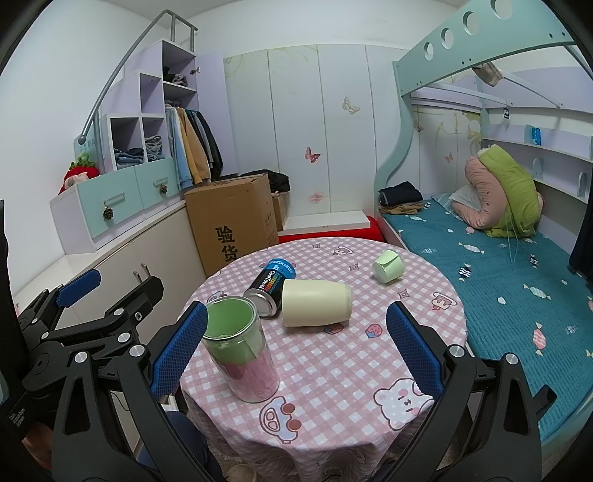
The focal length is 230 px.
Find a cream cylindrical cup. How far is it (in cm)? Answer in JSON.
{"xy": [310, 301], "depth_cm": 33.1}
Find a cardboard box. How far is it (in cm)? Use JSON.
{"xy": [278, 200], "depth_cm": 161.6}
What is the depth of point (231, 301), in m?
0.24
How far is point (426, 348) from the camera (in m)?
0.07
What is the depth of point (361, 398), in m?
0.23
